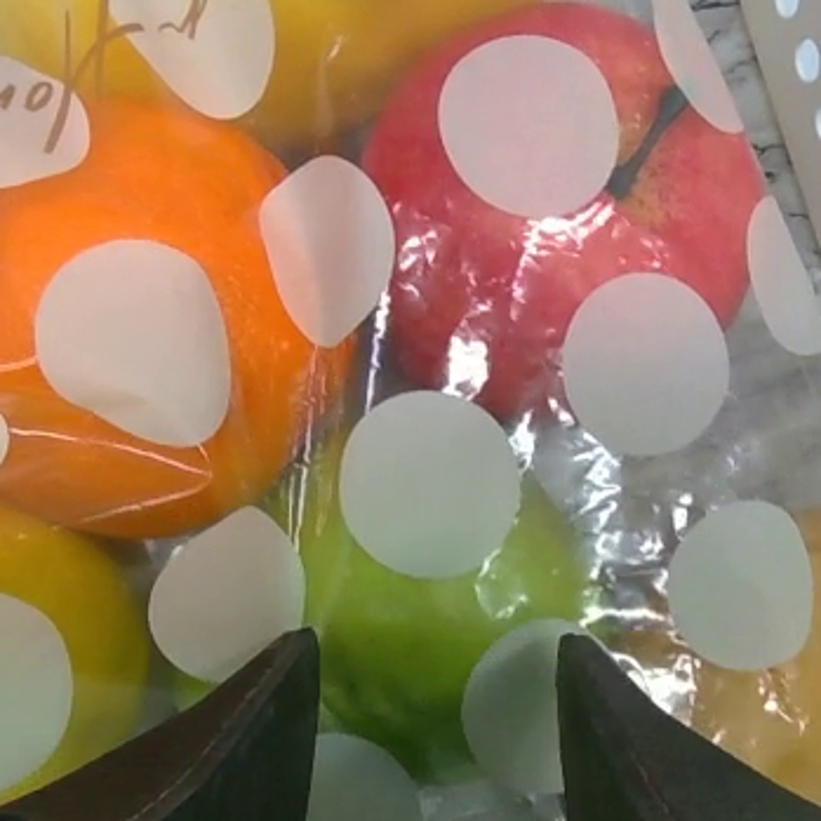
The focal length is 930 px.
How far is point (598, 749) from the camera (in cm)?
10.2
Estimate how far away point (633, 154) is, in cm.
15.1
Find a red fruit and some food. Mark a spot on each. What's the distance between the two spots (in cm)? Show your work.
Red fruit: pixel (488, 290), depth ~ 14.6 cm
Food: pixel (170, 187), depth ~ 13.6 cm
Offset across the image ~ 4.9 cm
Depth offset = 14.6 - 13.6 = 1.0 cm
Straight-line distance = sqrt(offset across the image**2 + depth offset**2) = sqrt(4.9**2 + 1.0**2) = 5.0 cm
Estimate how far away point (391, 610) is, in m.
0.150
